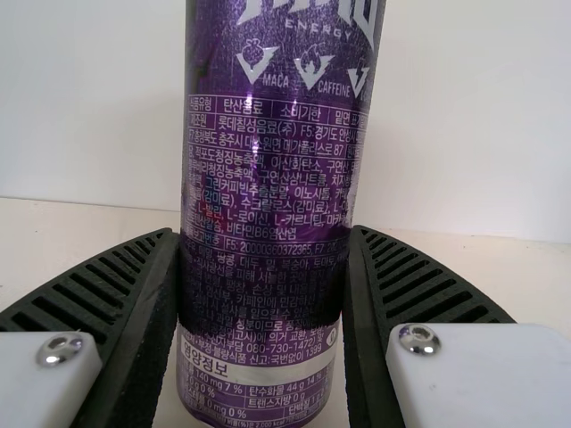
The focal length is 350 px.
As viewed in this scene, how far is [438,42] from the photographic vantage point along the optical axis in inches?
7.37

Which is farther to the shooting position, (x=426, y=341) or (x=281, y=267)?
(x=281, y=267)

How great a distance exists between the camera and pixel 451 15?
181 mm

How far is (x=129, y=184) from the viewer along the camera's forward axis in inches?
8.68

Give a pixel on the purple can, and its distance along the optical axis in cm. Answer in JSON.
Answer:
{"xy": [268, 178], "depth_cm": 8.8}

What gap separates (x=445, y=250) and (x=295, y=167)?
188mm

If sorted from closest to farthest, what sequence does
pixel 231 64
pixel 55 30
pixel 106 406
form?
pixel 106 406, pixel 231 64, pixel 55 30

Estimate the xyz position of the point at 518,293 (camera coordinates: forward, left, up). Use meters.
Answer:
(0.210, -0.142, -0.052)

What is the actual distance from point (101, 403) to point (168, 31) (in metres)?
0.173

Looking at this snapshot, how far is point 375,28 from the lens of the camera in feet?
0.304

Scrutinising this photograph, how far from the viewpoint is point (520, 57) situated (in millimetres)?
194

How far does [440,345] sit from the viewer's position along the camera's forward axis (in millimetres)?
63

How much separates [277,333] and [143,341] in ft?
0.118

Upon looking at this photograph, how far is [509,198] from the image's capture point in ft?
0.801

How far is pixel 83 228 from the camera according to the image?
0.197 meters

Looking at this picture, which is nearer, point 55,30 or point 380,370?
point 380,370

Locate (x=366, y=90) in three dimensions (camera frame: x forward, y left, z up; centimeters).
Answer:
(9.6, -2.2, 3.3)

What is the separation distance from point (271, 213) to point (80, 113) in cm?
16.4
